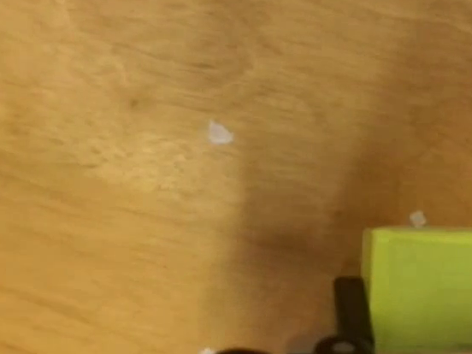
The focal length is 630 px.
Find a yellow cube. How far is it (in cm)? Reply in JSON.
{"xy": [444, 289], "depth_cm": 15.0}
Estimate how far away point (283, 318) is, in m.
0.205
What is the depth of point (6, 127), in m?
0.185
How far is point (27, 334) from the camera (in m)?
0.209
